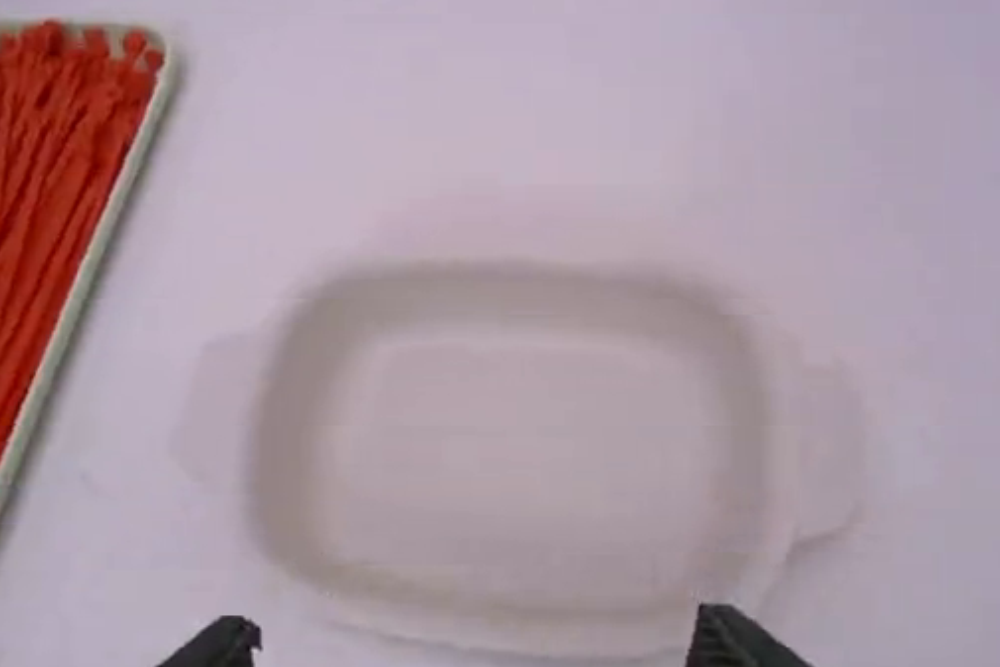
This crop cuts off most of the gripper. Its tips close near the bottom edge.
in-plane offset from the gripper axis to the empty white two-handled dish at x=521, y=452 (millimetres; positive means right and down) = (+18, +90)
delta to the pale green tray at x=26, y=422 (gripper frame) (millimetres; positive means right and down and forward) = (-192, +91, +217)
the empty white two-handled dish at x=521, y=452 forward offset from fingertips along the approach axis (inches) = 7.5
